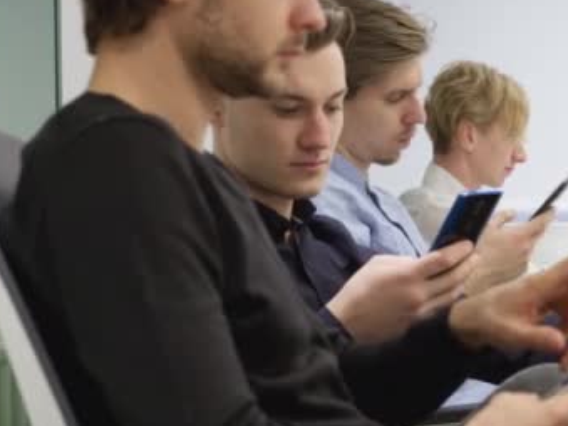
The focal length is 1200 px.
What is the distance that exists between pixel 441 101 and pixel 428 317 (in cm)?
179

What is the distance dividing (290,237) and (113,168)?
0.90 metres

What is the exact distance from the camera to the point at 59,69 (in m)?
2.85

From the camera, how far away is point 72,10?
9.46 feet

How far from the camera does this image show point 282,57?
3.80ft

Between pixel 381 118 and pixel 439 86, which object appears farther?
pixel 439 86

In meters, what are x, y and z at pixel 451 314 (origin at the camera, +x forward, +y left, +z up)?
(1.41, -0.20, -0.12)

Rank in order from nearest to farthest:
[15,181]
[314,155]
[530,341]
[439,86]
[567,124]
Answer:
1. [15,181]
2. [530,341]
3. [314,155]
4. [439,86]
5. [567,124]

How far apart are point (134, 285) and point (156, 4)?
0.33 metres

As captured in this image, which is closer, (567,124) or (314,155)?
(314,155)

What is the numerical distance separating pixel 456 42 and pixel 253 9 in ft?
10.3

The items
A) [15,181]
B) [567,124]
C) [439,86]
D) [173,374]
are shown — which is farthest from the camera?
[567,124]

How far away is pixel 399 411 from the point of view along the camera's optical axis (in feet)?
4.79

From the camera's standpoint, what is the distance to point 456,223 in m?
1.51

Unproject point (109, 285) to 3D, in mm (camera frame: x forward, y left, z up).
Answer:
(873, 126, -53)

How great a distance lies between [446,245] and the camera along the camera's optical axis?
1.54 m

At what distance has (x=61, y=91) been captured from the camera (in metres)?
2.84

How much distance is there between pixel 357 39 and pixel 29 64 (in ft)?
2.31

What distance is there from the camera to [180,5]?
3.55 feet

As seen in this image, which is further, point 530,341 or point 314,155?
point 314,155

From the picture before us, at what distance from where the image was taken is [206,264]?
93cm

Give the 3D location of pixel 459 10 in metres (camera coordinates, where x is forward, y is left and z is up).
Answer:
(4.15, -0.61, 0.70)

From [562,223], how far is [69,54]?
75.9 inches
